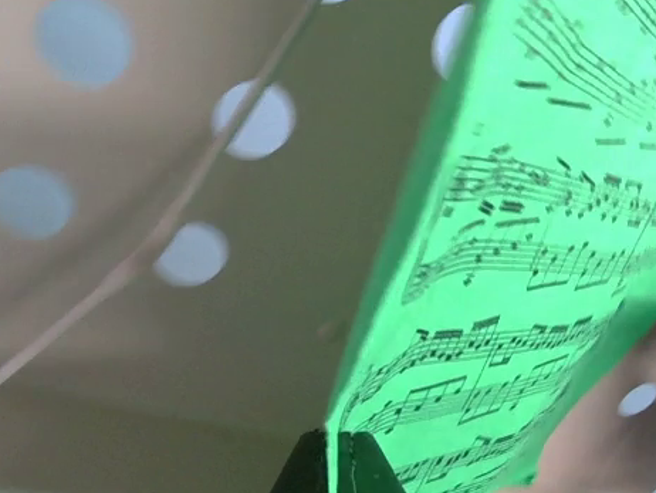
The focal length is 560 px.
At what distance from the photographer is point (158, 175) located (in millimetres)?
153

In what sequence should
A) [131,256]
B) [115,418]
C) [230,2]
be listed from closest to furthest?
[230,2]
[131,256]
[115,418]

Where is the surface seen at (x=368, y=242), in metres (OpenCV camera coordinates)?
(0.013, -0.001, 0.179)

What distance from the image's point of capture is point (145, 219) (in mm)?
157

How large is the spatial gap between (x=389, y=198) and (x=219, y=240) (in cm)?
5.4

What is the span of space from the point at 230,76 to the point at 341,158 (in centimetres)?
4.0

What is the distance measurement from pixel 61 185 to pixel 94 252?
0.068ft

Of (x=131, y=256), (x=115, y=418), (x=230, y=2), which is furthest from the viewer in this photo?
(x=115, y=418)

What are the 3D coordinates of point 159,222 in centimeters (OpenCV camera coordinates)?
(-4.8, -0.7, 15.9)

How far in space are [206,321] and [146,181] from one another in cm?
5.0

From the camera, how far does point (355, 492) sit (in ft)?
0.222

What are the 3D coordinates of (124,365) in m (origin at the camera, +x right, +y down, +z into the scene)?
(-0.065, 0.038, 0.176)

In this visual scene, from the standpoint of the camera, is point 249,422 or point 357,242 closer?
point 357,242

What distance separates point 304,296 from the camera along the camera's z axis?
183mm

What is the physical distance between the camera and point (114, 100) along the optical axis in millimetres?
143

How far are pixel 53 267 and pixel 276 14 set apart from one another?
0.305 feet

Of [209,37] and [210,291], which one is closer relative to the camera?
[209,37]

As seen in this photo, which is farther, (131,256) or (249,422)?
(249,422)

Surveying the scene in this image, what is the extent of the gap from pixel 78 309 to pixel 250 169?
0.064 metres

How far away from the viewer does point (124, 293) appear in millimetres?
165

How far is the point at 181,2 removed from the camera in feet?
0.449

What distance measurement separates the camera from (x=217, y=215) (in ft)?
0.538

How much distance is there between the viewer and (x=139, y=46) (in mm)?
139
